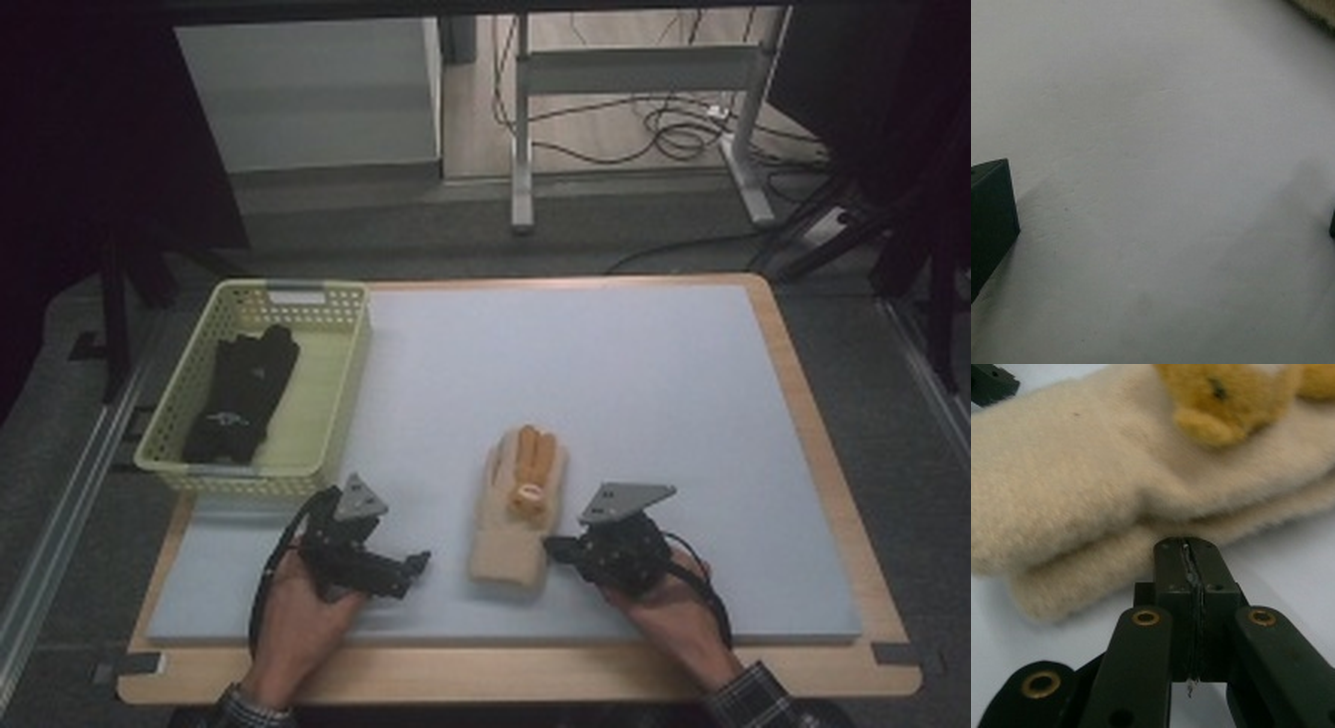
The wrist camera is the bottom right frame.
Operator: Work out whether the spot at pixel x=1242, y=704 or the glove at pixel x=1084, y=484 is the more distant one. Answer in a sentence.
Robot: Comparing the spot at pixel x=1242, y=704 with the glove at pixel x=1084, y=484, the object at greater depth is the glove at pixel x=1084, y=484.
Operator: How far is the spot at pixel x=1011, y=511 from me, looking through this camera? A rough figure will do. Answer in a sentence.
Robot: From the viewpoint of this photo, the spot at pixel x=1011, y=511 is 100mm away.
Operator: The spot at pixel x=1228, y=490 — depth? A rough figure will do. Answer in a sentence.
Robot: Measured from the camera, the spot at pixel x=1228, y=490 is 106mm away.
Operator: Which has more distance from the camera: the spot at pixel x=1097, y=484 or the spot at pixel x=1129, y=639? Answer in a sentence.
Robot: Of the spot at pixel x=1129, y=639 and the spot at pixel x=1097, y=484, the one sitting further away is the spot at pixel x=1097, y=484.
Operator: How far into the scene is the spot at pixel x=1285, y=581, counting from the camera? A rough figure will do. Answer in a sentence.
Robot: Measured from the camera, the spot at pixel x=1285, y=581 is 120mm away.
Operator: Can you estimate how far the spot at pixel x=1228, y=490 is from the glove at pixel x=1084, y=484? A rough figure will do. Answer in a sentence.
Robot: Going straight from the glove at pixel x=1084, y=484 to the spot at pixel x=1228, y=490 covers 46mm.
